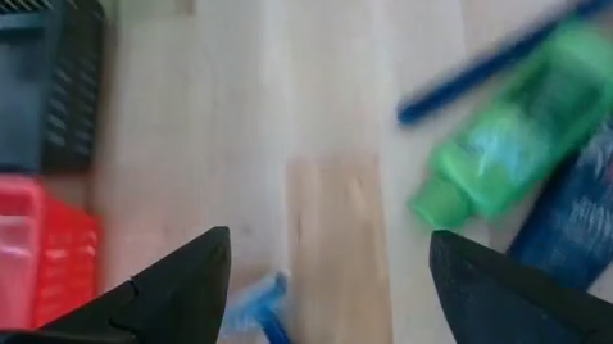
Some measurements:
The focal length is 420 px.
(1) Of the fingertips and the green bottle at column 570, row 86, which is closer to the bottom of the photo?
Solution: The fingertips are nearer the bottom of the photo than the green bottle at column 570, row 86.
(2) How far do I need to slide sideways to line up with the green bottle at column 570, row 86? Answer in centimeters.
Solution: 11.1 centimeters to the right to line up with the green bottle at column 570, row 86.
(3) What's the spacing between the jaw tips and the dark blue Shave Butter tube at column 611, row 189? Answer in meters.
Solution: approx 0.150 meters
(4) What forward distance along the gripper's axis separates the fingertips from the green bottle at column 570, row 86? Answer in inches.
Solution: The green bottle at column 570, row 86: 3.4 inches.
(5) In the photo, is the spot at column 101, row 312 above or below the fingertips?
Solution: The spot at column 101, row 312 appears below the fingertips in the photo.
